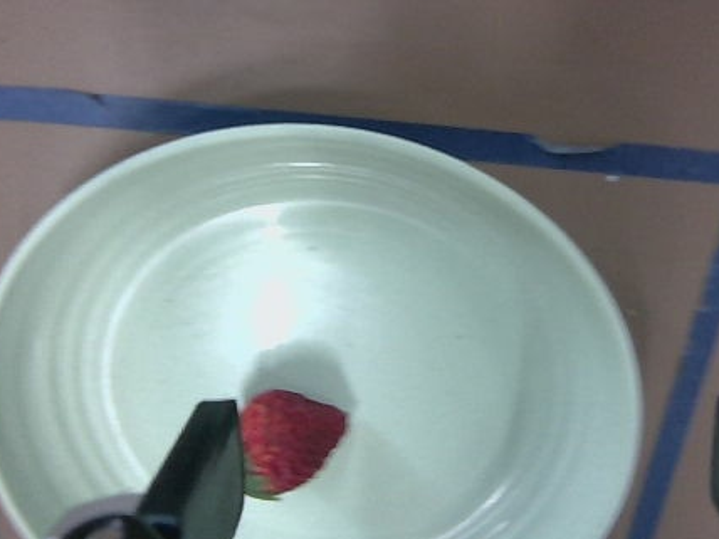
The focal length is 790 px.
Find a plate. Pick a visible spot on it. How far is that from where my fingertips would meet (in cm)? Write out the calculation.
Where the fingertips would meet: at (474, 416), depth ~ 15.9 cm
Plate: at (343, 266), depth ~ 23.3 cm
Forward = object depth - fingertip depth = 23.3 - 15.9 = 7.4 cm
Right of the fingertips ~ -3.4 cm
Down from the fingertips ~ -2.7 cm
Distance = sqrt(forward**2 + right**2 + down**2) = sqrt(7.4**2 + (-3.4)**2 + (-2.7)**2) = 8.6 cm
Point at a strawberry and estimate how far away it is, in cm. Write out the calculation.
Location: (291, 430)
Edge pixels: (293, 393), (293, 487)
Size in pixels = 487 - 393 = 94 px
True size ~ 2.9 cm
Distance = focal length * true size / size in pixels = 790 * 2.9 / 94 = 24.4 cm
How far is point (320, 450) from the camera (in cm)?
24.5
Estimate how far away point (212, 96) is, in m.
0.22
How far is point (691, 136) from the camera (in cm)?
22.4
